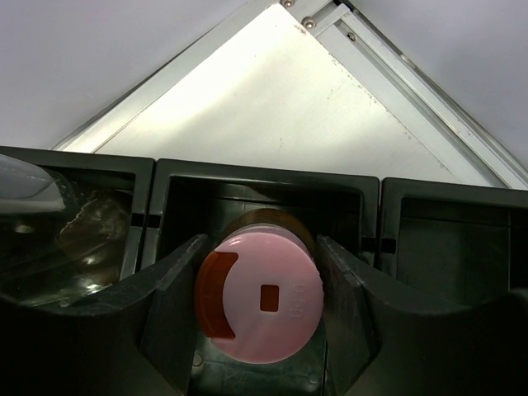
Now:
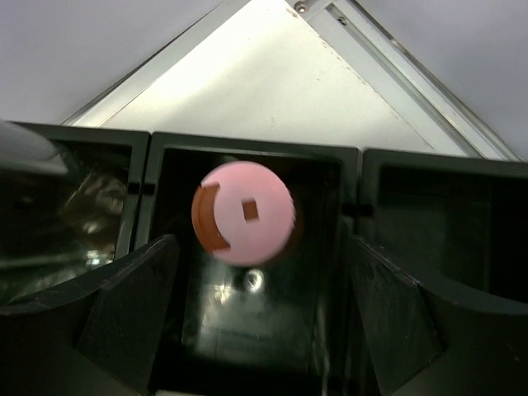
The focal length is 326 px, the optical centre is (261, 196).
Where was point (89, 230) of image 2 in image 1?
[89, 262]
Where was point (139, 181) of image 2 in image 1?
[143, 211]
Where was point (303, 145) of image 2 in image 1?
[319, 174]
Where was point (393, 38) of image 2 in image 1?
[402, 54]
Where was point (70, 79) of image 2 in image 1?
[69, 98]
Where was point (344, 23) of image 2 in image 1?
[353, 39]
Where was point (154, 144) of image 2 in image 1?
[159, 172]
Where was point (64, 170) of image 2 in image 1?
[63, 205]
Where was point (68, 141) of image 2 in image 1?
[65, 168]
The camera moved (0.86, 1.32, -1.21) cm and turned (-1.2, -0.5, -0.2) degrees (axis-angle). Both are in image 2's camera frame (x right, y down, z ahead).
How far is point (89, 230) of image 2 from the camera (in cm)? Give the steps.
Same point in image 1: (89, 262)
Lens distortion: small
With the camera's turn undone = (89, 262) rotated by (1.2, 0.5, 0.2) degrees = (93, 254)
Shift in y = 254 − 230 = 24 px
Pixels from centre = 254 − 196 = 58 px
Depth = (focal length × move down − pixels from centre × move ahead) / shift = (326 × 1.32 − 58 × (-1.21)) / 24 = (430.32 − (-70.18)) / 24 = 500.5 / 24 = 20.9 cm
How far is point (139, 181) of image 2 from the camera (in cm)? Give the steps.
Same point in image 1: (143, 211)
Lens distortion: small
With the camera's turn undone = (143, 211) rotated by (1.2, 0.5, 0.2) degrees = (146, 204)
Shift in y = 204 − 181 = 23 px
Pixels from centre = 204 − 196 = 8 px
Depth = (focal length × move down − pixels from centre × move ahead) / shift = (326 × 1.32 − 8 × (-1.21)) / 23 = (430.32 − (-9.68)) / 23 = 440 / 23 = 19.1 cm
